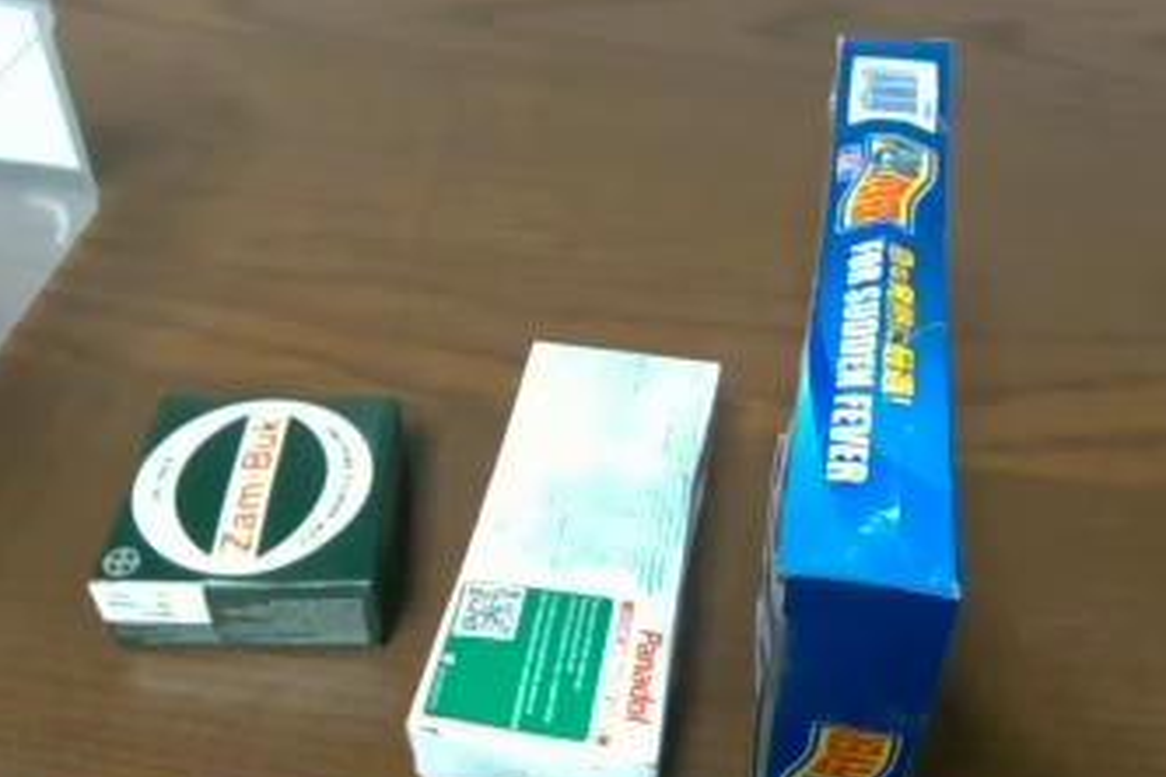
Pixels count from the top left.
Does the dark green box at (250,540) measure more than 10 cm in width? no
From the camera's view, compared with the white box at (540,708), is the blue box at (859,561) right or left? right
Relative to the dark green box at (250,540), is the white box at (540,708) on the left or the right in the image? right
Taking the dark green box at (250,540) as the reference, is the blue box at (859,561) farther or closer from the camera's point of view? closer
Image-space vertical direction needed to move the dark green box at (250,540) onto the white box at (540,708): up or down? down
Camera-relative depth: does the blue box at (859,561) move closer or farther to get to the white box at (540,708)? farther
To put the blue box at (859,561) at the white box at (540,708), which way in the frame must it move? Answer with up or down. down
